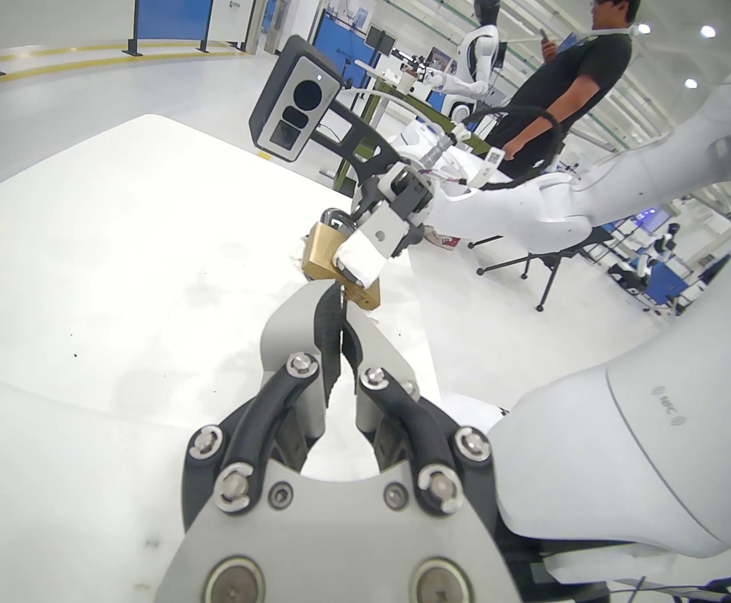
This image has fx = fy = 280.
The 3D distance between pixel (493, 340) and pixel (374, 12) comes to 219.1 inches.
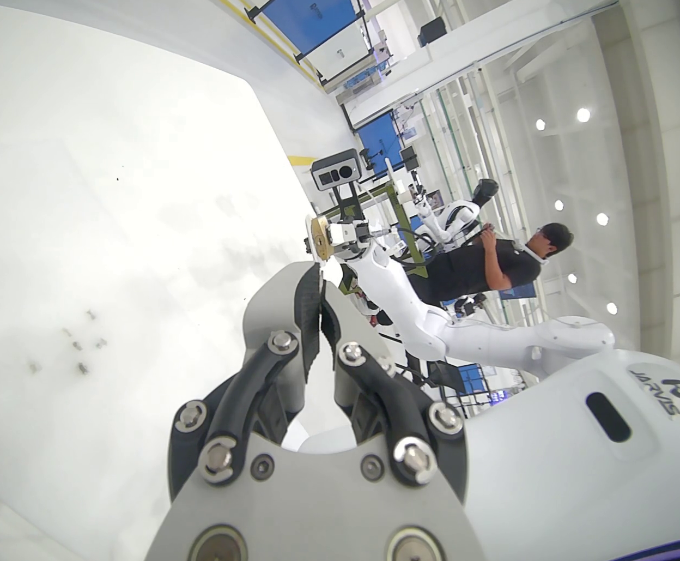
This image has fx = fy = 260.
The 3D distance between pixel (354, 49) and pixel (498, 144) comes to 119.4 inches.
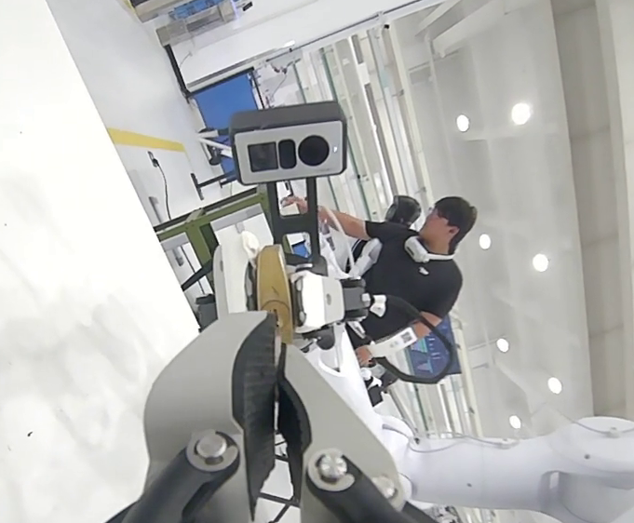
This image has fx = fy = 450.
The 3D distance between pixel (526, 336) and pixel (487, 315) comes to 23.3 inches.
